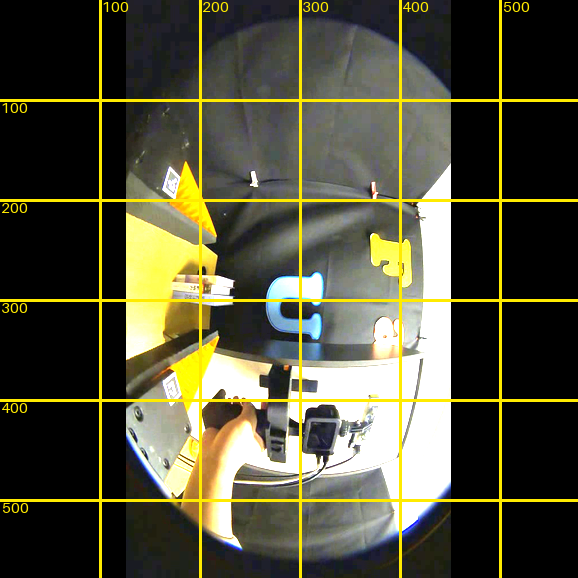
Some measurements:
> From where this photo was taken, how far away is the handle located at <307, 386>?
0.359 m
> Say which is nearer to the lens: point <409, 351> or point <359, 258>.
point <409, 351>
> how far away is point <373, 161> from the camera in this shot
0.598 m
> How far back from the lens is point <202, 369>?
0.115 m
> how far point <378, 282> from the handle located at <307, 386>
0.730 m
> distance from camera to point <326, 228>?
0.878 m
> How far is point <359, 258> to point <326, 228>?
0.245 m
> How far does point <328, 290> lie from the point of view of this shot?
0.872 m
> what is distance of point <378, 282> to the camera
0.844 m
